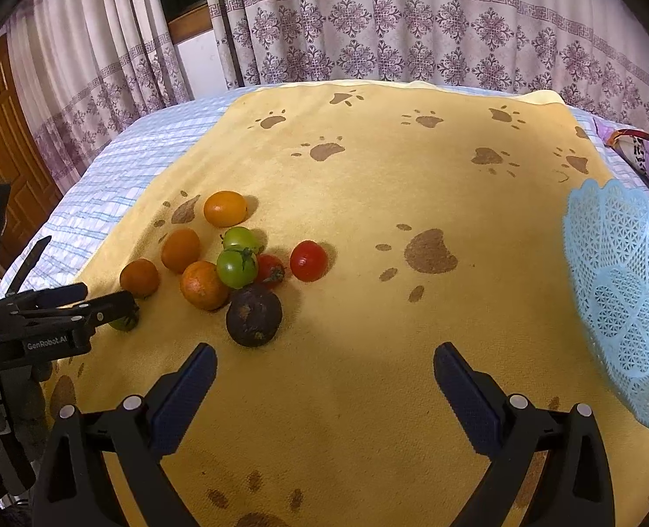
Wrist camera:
For the spot at (207, 452) and the spot at (360, 148), whose distance to the camera is larger?
Answer:
The spot at (360, 148) is further.
Please tell me the depth of the spot at (114, 204) as seen from the camera. Measure in m.
Answer:
0.331m or so.
the spot at (121, 265) vs the spot at (509, 102), which is further away
Answer:
The spot at (509, 102).
